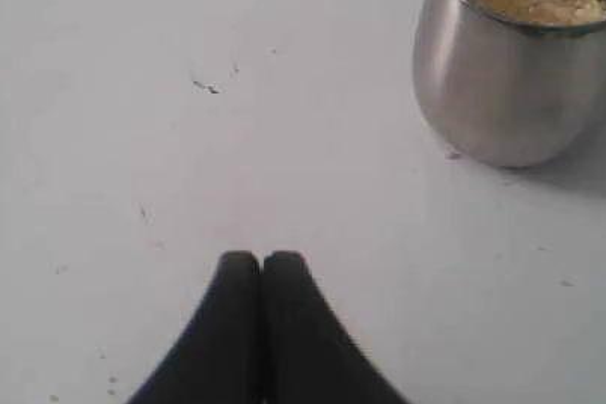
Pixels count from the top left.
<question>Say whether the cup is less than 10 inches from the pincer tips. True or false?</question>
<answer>True.</answer>
